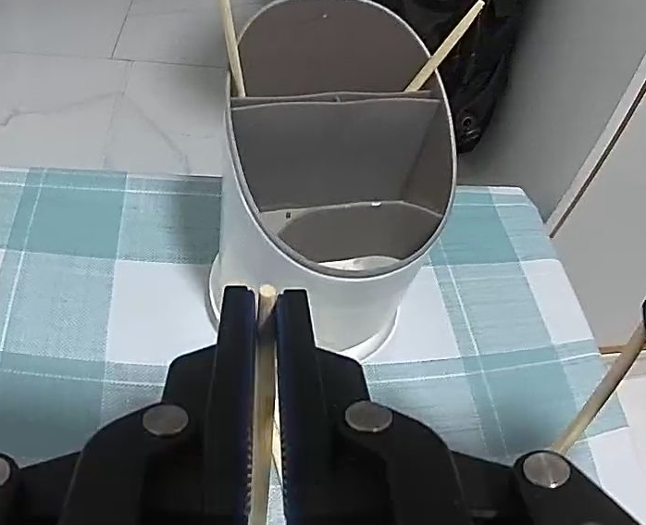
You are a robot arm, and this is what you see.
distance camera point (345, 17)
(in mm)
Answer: 262 mm
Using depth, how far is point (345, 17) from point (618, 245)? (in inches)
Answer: 16.9 in
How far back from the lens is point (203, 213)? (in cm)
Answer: 38.3 cm
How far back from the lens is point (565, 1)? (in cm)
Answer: 45.7 cm
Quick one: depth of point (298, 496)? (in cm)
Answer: 7.4 cm
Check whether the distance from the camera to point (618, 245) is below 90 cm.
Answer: yes
